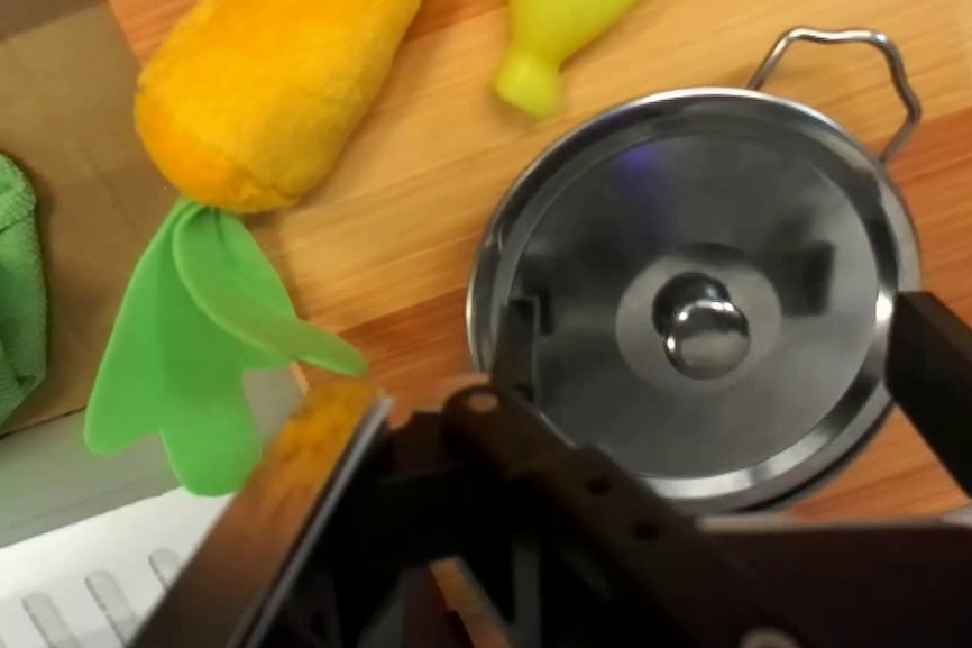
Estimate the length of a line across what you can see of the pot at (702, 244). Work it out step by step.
Physical size ~ 9.4 cm
Edge pixels: (474, 268), (919, 271)
Apparent size = sqrt((919 - 474)**2 + (271 - 268)**2) = 445 px
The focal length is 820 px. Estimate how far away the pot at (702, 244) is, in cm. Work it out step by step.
Distance from the camera = focal length * physical size / apparent size = 820 * 9.4 / 445 = 17.3 cm
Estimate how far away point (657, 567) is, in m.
0.081
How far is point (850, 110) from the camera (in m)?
0.200
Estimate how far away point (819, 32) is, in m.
0.191
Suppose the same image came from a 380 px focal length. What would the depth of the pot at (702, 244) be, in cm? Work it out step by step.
Distance from the camera = focal length * physical size / apparent size = 380 * 9.4 / 445 = 8.0 cm
